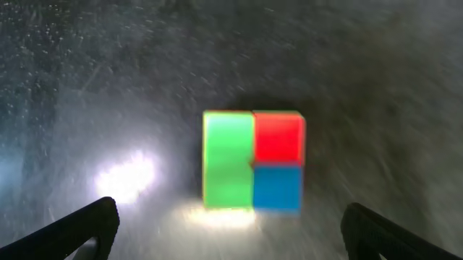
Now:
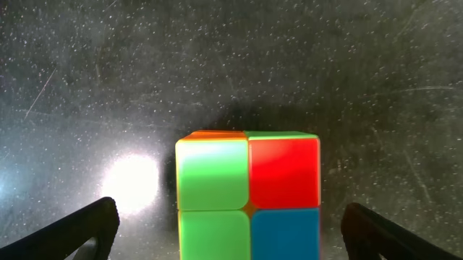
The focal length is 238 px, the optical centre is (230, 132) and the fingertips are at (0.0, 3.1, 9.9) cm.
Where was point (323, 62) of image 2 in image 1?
[313, 65]
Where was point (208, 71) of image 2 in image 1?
[223, 68]
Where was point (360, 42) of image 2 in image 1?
[342, 53]
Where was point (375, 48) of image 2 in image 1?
[353, 58]
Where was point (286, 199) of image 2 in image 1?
[279, 158]
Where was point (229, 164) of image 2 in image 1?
[240, 130]
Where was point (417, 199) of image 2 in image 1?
[381, 177]
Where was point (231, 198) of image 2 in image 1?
[241, 153]
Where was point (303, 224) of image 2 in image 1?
[290, 177]
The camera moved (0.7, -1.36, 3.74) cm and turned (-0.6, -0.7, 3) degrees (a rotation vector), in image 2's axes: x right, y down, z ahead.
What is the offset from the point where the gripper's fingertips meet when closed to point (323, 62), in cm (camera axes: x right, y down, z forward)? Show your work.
Match in image 1: (313, 65)
Lens distortion: small
Corrected for the turn = (313, 65) rotated by (0.6, 0.7, -3) degrees = (313, 58)
Disparity in x = 313 - 323 = -10 px
Pixels from centre = 313 - 230 = 83 px
Depth = (focal length * move right - pixels from centre * move ahead) / disparity = (238 * 0.7 - 83 * 3.74) / (-10) = (166.6 - 310.42) / (-10) = -143.82 / (-10) = 14.4 cm
Right of the camera = (x - centre x) * depth / focal length = (323 - 230) * 14.4 / 238 = 5.6 cm
Down from the camera = (y - centre y) * depth / focal length = (62 - 132) * 14.4 / 238 = -4.2 cm
From the fingertips = (right, down, depth) - fingertips = (5.6, -4.2, 14.4) - (0.0, 3.1, 9.9) = (5.6, -7.3, 4.5) cm
Between the fingers? no
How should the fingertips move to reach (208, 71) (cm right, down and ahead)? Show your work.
Match in image 1: (223, 68)
Lens distortion: small
Corrected for the turn = (223, 68) rotated by (0.6, 0.7, -3) degrees = (222, 66)
Disparity in x = 222 - 208 = 14 px
Pixels from centre = 222 - 230 = -8 px
Depth = (focal length * move right - pixels from centre * move ahead) / disparity = (238 * 0.7 - (-8) * 3.74) / 14 = (166.6 - (-29.92)) / 14 = 196.52 / 14 = 14.0 cm
Right of the camera = (x - centre x) * depth / focal length = (208 - 230) * 14.0 / 238 = -1.3 cm
Down from the camera = (y - centre y) * depth / focal length = (71 - 132) * 14.0 / 238 = -3.6 cm
From the fingertips = (right, down, depth) - fingertips = (-1.3, -3.6, 14.0) - (0.0, 3.1, 9.9) = (-1.3, -6.7, 4.1) cm
Between the fingers? no
